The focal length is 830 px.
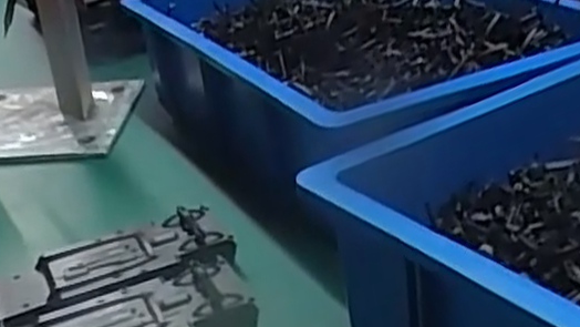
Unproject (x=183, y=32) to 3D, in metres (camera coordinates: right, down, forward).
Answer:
(-0.100, -0.122, 0.776)

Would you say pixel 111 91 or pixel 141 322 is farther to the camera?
pixel 111 91

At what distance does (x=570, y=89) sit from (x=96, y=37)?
0.688 m

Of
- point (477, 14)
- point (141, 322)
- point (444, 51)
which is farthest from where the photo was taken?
point (477, 14)

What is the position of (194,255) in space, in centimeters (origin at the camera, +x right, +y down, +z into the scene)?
(-6.8, 6.6, 59.5)

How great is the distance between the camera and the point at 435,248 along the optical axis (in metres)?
0.399

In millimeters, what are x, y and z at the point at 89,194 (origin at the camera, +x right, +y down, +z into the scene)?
(-189, 29, 779)

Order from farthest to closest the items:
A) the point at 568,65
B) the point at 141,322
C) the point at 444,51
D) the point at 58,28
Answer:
the point at 58,28, the point at 444,51, the point at 568,65, the point at 141,322

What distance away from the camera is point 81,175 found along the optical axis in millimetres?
795

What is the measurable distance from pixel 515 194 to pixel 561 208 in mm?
53

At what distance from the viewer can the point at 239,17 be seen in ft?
2.968

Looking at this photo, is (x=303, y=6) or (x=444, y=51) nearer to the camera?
(x=444, y=51)

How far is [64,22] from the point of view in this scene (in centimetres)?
88.6

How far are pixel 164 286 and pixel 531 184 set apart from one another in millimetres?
246

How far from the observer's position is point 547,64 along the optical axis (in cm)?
60.9

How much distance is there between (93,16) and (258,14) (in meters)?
0.286

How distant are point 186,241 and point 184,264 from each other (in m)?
0.033

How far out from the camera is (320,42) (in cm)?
85.3

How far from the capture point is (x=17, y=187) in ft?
2.612

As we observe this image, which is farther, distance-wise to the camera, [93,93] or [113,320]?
[93,93]

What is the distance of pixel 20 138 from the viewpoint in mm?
842

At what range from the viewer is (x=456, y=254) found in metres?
0.395

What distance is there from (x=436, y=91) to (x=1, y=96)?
0.584 meters
